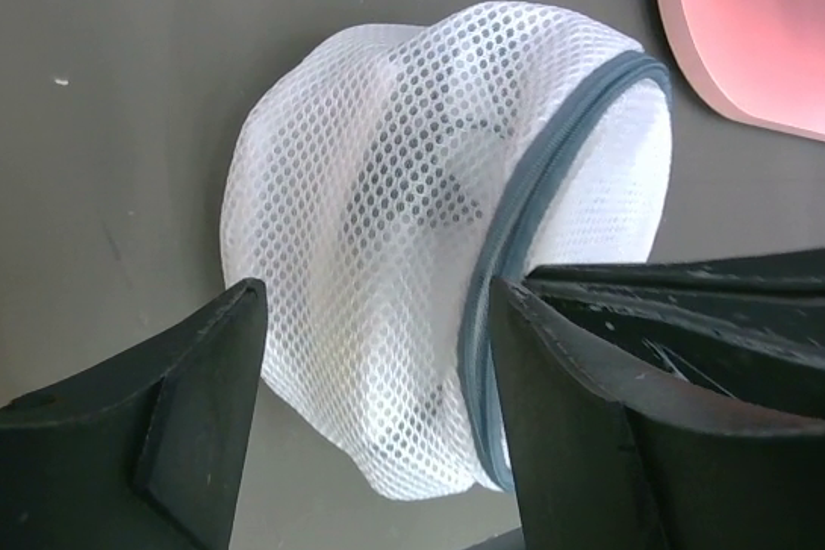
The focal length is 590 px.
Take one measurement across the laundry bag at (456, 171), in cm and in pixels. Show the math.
Physical size ~ 15.9 cm
Opposite edges: (310, 423), (551, 8)
Size in the image = sqrt((551 - 310)**2 + (423 - 8)**2) = 480 px
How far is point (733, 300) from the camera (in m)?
0.125
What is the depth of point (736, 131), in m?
0.404
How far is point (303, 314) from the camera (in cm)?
19.5
